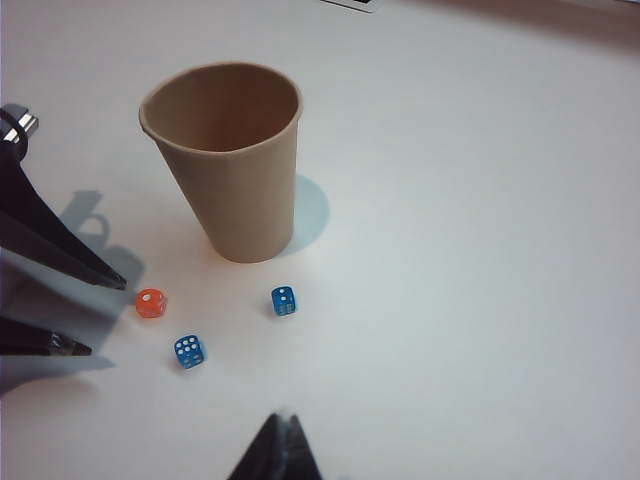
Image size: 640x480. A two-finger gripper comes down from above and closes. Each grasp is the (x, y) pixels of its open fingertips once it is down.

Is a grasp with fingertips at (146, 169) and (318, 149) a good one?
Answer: Yes

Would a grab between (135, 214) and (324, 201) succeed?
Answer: No

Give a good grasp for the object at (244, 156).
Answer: [[146, 170], [316, 135]]

